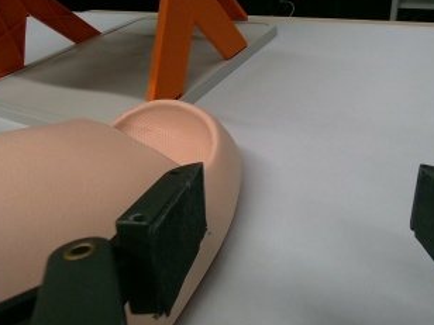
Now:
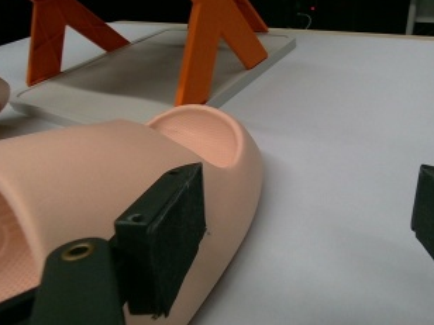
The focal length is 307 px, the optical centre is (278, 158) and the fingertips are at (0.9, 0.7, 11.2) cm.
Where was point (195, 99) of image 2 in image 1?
[168, 93]
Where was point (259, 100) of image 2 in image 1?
[239, 92]
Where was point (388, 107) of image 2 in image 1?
[373, 97]
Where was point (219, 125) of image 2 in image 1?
[192, 122]
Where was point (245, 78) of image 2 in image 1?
[224, 69]
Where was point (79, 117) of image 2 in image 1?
[44, 115]
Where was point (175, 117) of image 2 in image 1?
[145, 114]
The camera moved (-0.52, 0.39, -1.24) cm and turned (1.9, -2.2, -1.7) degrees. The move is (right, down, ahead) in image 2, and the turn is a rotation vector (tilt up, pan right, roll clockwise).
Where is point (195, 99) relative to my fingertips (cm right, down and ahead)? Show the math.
Same point in image 1: (168, 93)
Lens distortion: small
Corrected for the turn = (168, 93) rotated by (-1.9, 2.2, 1.7) degrees = (184, 101)
Disparity in x = 184 - 195 = -11 px
Pixels from centre = 184 - 278 = -94 px
Depth = (focal length * move right - pixels from centre * move ahead) / disparity = (307 * (-0.52) - (-94) * (-1.24)) / (-11) = (-159.64 - 116.56) / (-11) = -276.2 / (-11) = 25.1 cm
Right of the camera = (x - centre x) * depth / focal length = (195 - 278) * 25.1 / 307 = -6.8 cm
Down from the camera = (y - centre y) * depth / focal length = (99 - 158) * 25.1 / 307 = -4.8 cm
Offset = (right, down, depth) - fingertips = (-6.8, -4.8, 25.1) - (0.9, 0.7, 11.2) = (-7.7, -5.5, 13.9) cm
Between the fingers? no
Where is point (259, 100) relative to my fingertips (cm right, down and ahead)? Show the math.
Same point in image 1: (239, 92)
Lens distortion: small
Corrected for the turn = (239, 92) rotated by (-1.9, 2.2, 1.7) degrees = (253, 102)
Disparity in x = 253 - 259 = -6 px, too small to triangulate
Depth ≈ 29.1 cm
Right of the camera = (x - centre x) * depth / focal length = (259 - 278) * 29.1 / 307 = -1.8 cm
Down from the camera = (y - centre y) * depth / focal length = (100 - 158) * 29.1 / 307 = -5.5 cm
Offset = (right, down, depth) - fingertips = (-1.8, -5.5, 29.1) - (0.9, 0.7, 11.2) = (-2.7, -6.2, 17.9) cm
Between the fingers? no
